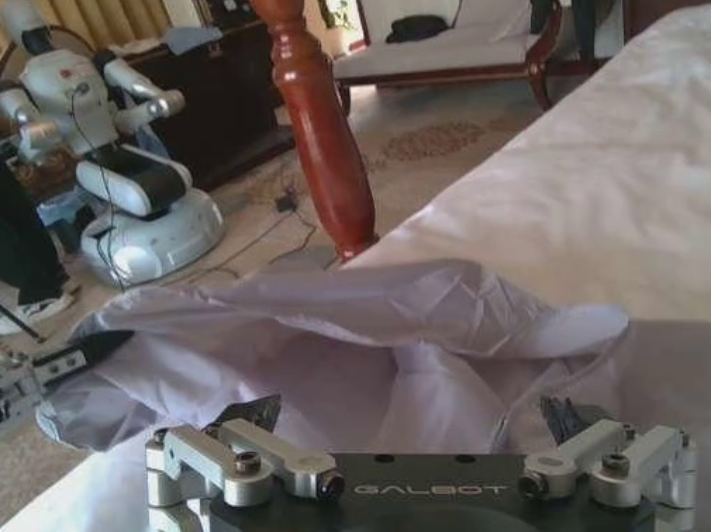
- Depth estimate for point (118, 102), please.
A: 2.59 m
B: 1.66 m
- A: 2.59 m
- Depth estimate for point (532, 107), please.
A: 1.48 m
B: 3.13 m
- B: 3.13 m
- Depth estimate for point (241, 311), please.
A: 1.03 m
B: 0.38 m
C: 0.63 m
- B: 0.38 m
